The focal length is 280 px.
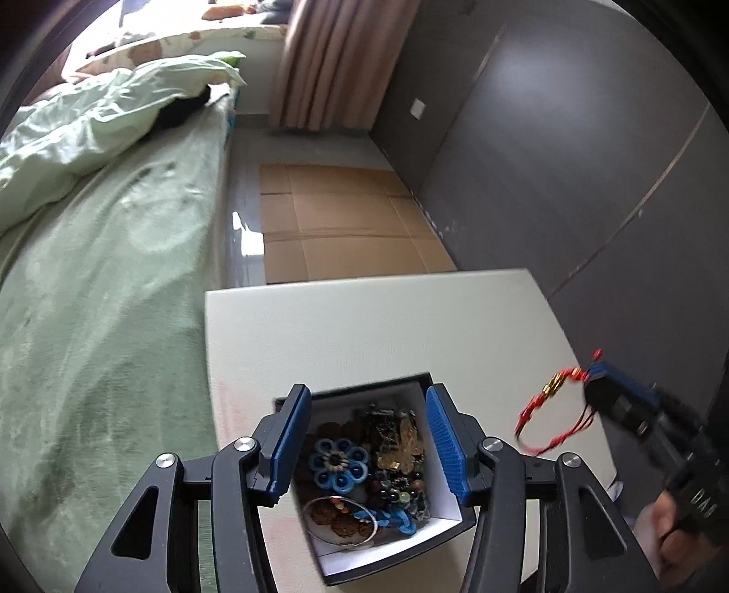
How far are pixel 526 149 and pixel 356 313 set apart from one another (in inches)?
30.70

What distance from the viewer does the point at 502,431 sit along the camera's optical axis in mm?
237

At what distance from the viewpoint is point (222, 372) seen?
0.193 meters

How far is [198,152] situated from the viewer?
1.130ft

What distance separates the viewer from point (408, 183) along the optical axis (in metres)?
1.210

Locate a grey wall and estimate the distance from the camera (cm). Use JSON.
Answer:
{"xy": [570, 160], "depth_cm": 50.6}

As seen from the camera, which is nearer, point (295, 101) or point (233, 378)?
point (233, 378)

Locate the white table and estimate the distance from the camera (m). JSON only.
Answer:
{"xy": [374, 329], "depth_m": 0.256}

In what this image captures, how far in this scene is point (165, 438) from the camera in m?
0.154

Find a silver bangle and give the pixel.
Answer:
(340, 520)

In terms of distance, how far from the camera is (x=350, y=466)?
0.518 ft

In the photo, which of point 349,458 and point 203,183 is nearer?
point 349,458

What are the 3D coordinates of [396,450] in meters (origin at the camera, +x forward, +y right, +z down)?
(0.175, 0.020, 0.091)

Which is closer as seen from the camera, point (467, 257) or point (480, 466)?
point (480, 466)

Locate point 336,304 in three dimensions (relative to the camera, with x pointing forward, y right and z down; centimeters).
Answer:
(25.8, -2.7, -1.2)

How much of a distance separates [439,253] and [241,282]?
0.712 metres

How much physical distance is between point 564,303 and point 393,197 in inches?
32.62

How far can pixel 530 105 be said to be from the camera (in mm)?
549

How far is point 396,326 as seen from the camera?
26.4cm

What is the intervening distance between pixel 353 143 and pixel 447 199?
2.412 ft
